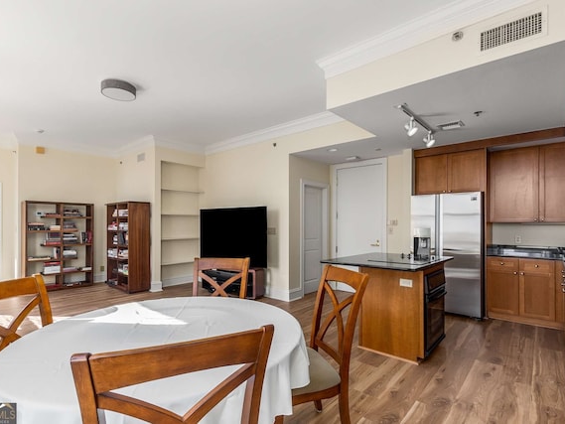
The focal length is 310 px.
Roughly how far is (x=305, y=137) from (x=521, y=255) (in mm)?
3307

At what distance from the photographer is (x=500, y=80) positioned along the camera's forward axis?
253 centimetres

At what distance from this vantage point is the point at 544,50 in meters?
2.11

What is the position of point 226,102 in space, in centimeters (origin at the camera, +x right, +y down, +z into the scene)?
(-74, -143, 408)

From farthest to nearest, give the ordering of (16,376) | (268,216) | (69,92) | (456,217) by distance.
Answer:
(268,216) > (456,217) > (69,92) > (16,376)

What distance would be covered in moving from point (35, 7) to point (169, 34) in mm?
934

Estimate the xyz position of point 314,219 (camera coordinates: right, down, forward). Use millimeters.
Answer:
(579, 147, 5803)

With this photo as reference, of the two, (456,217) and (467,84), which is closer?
(467,84)

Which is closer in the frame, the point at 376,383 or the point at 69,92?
the point at 376,383

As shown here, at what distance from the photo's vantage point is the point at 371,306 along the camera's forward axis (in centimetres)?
319

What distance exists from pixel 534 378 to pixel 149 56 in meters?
4.41

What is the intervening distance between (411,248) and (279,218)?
210 centimetres

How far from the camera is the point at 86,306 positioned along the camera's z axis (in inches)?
184

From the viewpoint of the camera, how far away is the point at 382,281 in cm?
314

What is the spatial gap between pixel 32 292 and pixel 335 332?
118 inches

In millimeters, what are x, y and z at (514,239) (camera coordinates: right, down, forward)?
(3342, 401, 4634)

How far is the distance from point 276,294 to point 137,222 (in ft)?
9.28

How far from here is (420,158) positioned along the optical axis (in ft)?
15.7

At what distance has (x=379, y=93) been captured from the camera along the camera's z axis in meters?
2.77

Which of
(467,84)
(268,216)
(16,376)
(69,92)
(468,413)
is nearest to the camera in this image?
(16,376)

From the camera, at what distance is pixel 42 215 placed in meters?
5.75

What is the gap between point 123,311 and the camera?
1805 millimetres

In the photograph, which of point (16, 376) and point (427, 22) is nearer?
point (16, 376)
